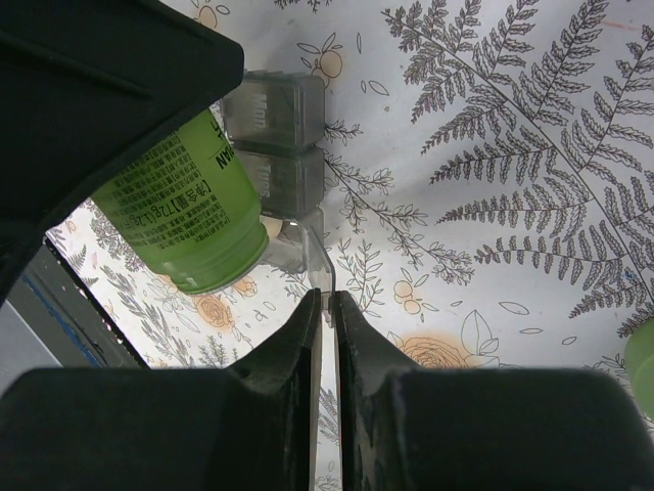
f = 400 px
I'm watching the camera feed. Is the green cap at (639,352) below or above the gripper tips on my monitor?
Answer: below
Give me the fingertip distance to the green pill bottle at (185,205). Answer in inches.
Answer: 2.4 inches
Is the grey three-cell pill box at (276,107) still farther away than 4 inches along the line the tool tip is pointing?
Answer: no
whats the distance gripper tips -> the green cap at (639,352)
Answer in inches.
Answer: 4.8 inches
